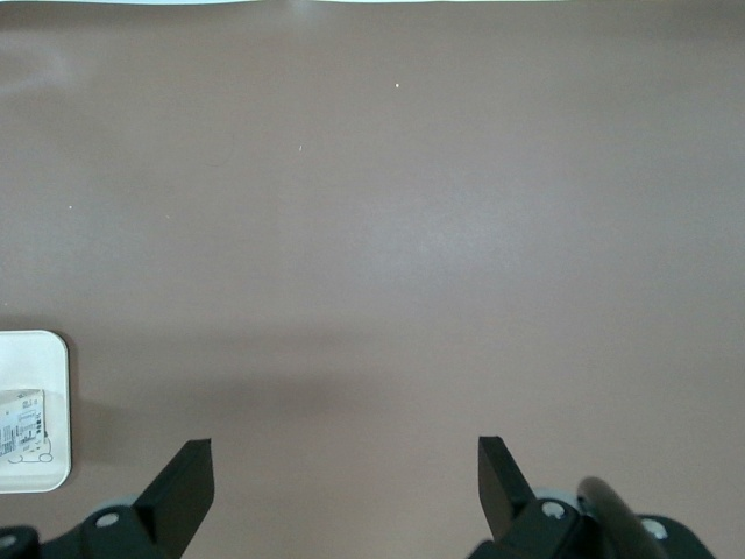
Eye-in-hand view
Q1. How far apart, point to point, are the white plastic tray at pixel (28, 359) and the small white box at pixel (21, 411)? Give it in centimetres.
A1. 7.2

